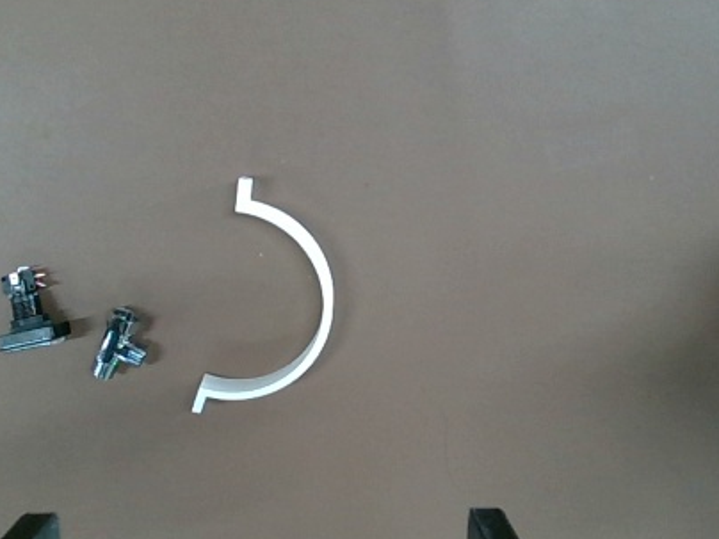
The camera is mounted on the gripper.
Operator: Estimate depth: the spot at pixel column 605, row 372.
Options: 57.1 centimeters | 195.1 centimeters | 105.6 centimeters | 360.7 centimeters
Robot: 57.1 centimeters
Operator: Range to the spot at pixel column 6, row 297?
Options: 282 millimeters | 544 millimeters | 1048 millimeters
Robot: 544 millimeters
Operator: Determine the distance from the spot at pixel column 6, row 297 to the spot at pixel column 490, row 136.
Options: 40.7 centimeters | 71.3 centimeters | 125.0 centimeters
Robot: 40.7 centimeters
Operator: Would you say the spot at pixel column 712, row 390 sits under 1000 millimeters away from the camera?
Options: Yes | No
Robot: Yes
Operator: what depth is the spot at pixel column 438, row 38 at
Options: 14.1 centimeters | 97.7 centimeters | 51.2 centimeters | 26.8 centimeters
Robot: 51.2 centimeters
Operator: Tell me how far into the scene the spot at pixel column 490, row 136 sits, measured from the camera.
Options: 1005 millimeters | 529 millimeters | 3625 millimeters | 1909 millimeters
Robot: 529 millimeters
